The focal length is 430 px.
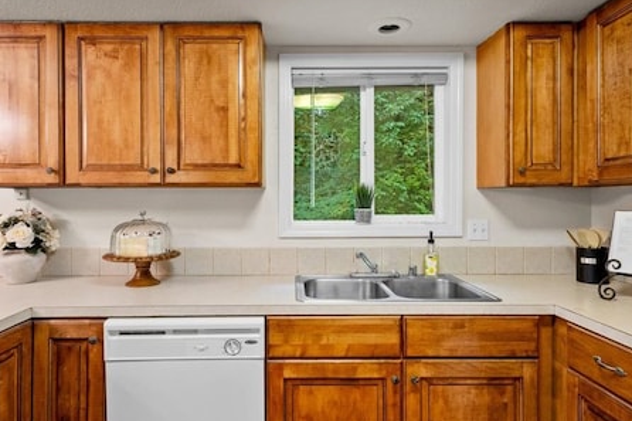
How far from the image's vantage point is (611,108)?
1.85 m

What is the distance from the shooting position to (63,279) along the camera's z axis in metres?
2.18

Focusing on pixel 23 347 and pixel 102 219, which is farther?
pixel 102 219

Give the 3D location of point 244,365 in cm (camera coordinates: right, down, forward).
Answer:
(-28, 59, 168)

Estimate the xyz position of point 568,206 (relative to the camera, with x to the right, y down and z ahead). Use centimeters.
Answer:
(138, -3, 241)

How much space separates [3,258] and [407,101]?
2.21 metres

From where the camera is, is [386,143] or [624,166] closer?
[624,166]

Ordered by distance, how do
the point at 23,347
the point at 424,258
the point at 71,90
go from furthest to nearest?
the point at 424,258
the point at 71,90
the point at 23,347

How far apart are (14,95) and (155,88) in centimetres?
64

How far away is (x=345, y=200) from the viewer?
2.46 m

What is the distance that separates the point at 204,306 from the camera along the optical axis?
1.71 meters

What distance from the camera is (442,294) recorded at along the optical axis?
2.24 metres

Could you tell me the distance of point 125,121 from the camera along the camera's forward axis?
197 centimetres

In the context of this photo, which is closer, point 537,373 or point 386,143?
point 537,373

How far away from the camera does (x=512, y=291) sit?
1.95m

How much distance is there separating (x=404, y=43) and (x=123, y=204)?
1.73 m

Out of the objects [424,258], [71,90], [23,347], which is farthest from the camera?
[424,258]

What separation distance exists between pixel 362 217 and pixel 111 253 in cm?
128

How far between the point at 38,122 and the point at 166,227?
0.75m

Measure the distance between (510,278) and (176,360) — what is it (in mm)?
1660

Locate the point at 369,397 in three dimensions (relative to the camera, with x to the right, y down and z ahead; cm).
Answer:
(21, 73, 174)

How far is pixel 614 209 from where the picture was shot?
88.5 inches

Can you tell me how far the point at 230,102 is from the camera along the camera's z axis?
6.50 ft
